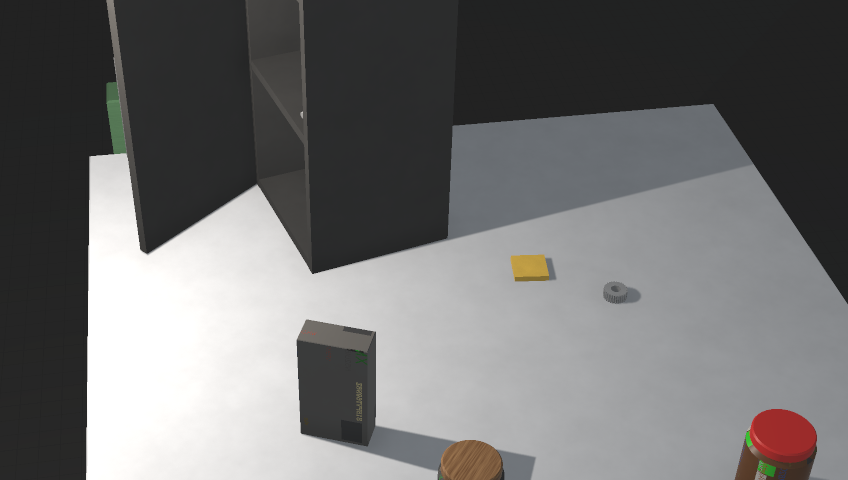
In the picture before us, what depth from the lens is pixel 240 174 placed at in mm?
2053

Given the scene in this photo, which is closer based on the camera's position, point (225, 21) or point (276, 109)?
point (225, 21)

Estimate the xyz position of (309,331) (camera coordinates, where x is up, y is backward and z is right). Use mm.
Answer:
(-109, -1590, -137)

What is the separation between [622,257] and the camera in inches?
77.79

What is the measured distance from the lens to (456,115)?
12.696 feet

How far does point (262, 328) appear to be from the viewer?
183.2cm

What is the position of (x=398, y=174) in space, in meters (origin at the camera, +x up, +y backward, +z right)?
(0.093, -1.887, -0.036)

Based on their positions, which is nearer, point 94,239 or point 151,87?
point 151,87

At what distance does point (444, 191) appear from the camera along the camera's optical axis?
194.4cm

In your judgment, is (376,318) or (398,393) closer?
(398,393)

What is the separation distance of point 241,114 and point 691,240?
70.5 centimetres

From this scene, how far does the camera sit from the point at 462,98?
394.4 cm

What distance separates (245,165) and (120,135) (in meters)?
0.864

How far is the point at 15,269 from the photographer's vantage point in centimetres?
326.8

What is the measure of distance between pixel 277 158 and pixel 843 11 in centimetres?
293.5

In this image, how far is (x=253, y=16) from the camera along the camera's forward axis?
1911 millimetres

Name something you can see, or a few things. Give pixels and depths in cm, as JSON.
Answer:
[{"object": "gear", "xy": [615, 292], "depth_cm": 189.0}, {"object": "box", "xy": [337, 382], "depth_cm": 160.6}]

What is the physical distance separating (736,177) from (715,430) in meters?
0.579
